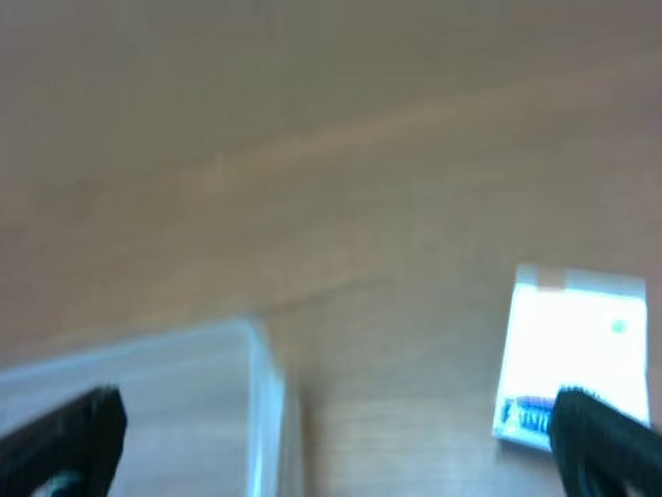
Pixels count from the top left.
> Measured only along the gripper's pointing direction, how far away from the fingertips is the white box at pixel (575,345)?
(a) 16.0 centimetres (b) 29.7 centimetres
a
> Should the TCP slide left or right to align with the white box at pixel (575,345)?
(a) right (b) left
a
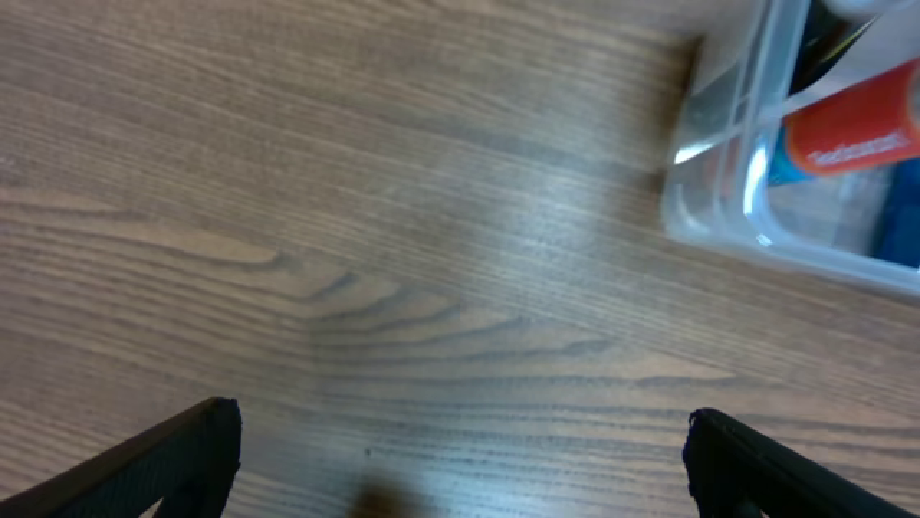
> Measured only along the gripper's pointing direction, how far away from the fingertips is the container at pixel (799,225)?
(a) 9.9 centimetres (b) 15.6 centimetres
b
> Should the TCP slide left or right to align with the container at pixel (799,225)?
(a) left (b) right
b
